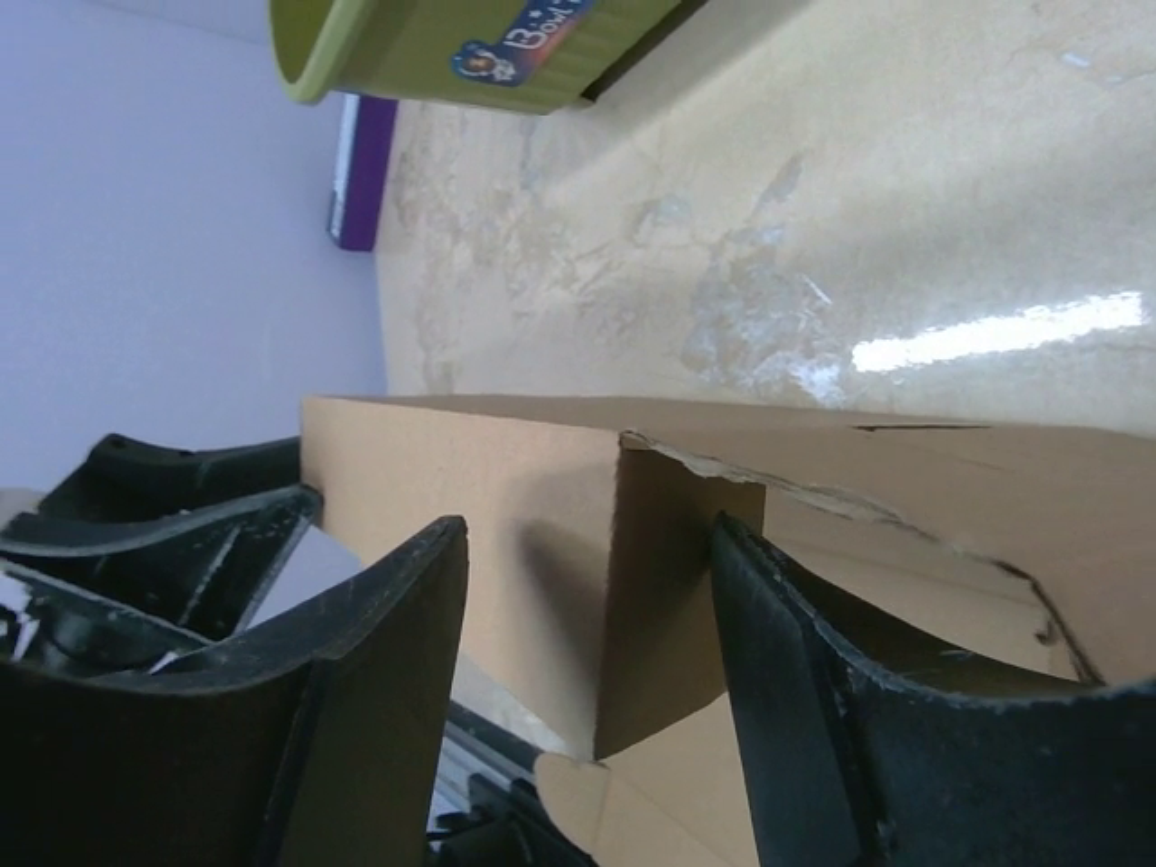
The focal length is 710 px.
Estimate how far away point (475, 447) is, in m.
0.167
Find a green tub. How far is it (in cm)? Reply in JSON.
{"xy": [519, 55], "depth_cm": 34.4}
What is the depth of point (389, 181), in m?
0.735
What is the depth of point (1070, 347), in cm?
22.4
